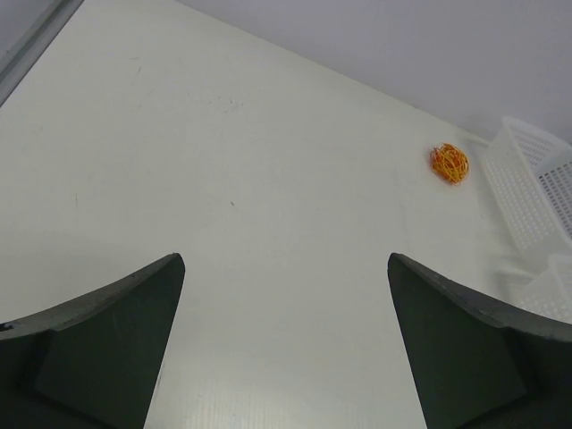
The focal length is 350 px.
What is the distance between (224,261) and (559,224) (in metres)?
0.594

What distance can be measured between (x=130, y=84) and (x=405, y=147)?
0.511 metres

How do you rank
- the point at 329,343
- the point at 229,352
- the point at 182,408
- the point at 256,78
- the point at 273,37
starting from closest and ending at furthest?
the point at 182,408, the point at 229,352, the point at 329,343, the point at 256,78, the point at 273,37

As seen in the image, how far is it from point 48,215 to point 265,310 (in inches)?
9.98

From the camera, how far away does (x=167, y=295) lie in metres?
0.130

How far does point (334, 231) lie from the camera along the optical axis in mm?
515

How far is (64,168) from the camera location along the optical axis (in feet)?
1.292

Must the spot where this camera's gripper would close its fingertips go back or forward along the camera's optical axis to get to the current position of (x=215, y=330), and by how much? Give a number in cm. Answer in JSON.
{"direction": "forward", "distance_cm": 22.5}

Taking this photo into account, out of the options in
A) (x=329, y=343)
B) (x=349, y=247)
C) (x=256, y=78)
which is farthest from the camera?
(x=256, y=78)

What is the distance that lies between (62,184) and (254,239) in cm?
22.6

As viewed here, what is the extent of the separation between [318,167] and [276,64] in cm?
24.0

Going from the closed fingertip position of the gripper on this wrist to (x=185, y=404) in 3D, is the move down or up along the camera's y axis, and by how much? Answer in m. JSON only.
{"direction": "down", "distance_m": 0.157}

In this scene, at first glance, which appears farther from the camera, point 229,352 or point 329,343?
point 329,343

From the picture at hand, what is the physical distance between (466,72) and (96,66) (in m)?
0.727

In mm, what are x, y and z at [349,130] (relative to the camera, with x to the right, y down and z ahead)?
(116, -167, 655)

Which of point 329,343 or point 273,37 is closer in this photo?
point 329,343

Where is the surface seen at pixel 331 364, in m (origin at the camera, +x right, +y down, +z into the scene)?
(0.051, 0.169, 0.411)

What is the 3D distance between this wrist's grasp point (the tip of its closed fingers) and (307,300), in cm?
30.2

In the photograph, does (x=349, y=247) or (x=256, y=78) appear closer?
(x=349, y=247)

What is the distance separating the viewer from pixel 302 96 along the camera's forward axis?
2.127 ft

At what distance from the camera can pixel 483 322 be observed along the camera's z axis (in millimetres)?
77

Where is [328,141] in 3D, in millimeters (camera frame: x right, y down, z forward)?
(71, -137, 614)

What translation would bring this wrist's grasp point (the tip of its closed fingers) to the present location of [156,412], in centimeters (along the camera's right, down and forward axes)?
(-11.8, 15.8, 16.7)

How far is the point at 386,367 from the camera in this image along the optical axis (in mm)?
439

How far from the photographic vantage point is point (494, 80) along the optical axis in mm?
778

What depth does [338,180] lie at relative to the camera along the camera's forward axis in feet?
1.882

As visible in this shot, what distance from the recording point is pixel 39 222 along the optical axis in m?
0.355
